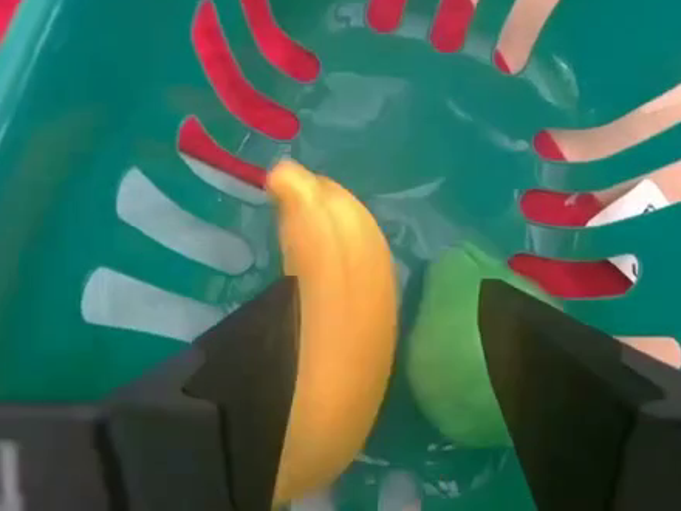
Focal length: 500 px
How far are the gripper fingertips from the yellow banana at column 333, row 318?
About 2.5 centimetres
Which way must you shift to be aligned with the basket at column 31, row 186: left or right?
Left
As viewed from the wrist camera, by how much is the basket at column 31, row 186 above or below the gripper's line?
Up 3.1 centimetres
